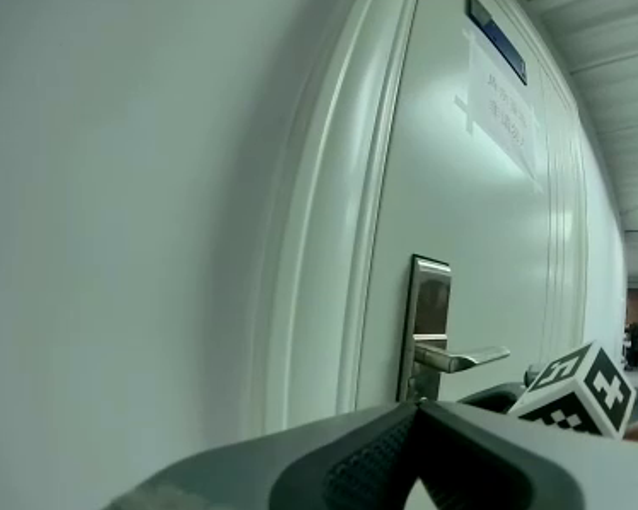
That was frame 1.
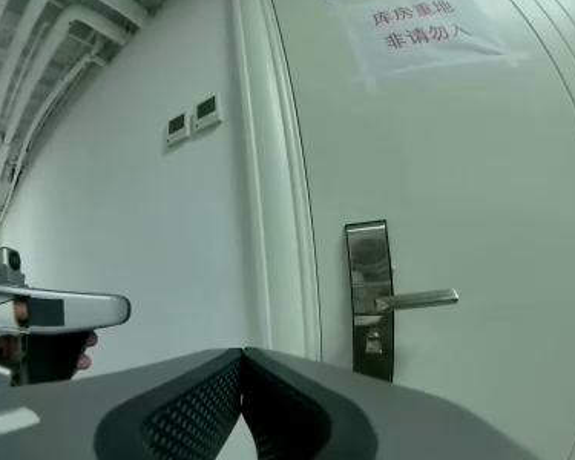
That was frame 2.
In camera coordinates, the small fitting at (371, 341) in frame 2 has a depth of 377 millimetres.
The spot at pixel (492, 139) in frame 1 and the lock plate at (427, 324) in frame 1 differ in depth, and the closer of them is the lock plate at (427, 324) in frame 1.
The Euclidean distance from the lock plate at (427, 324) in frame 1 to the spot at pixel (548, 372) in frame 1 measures 163 millimetres.
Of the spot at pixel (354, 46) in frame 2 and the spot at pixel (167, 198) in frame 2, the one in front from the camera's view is the spot at pixel (354, 46) in frame 2.
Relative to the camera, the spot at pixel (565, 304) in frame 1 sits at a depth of 548 millimetres.
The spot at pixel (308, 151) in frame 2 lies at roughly 447 millimetres from the camera.
